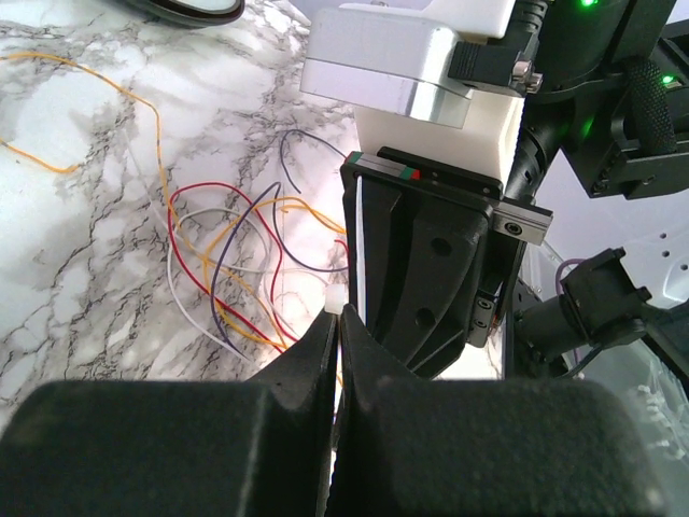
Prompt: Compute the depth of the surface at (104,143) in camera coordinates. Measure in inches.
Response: It's 10.9 inches away.

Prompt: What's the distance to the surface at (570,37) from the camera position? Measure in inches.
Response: Approximately 5.8 inches.

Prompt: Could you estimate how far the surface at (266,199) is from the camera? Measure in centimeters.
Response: The depth is 34.9 centimeters.

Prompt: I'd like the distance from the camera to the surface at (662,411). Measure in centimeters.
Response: The camera is 66.1 centimeters from the surface at (662,411).

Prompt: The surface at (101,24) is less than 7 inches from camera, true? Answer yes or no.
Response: No

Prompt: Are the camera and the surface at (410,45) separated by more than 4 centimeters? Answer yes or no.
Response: Yes

